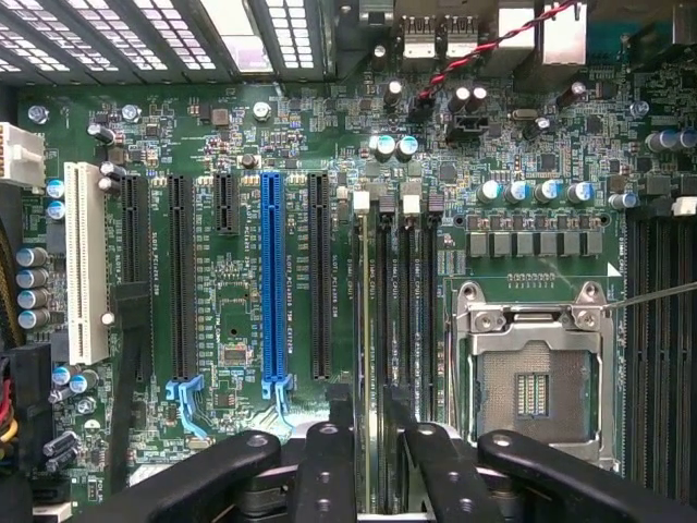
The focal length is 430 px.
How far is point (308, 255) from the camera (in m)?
0.19
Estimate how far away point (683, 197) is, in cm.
17.5
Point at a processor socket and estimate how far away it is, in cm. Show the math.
Pixel: (533, 381)
Edges: (461, 374), (612, 374)
Span in pixels = 612 - 461 = 151 px
Real span: about 7.0 cm
Distance = focal length * real span / span in pixels = 430 * 7.0 / 151 = 19.9 cm
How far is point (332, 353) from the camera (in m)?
0.20
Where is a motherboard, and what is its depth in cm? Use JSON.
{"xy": [241, 162], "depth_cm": 19.2}
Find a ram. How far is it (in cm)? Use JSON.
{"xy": [367, 327], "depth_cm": 19.3}
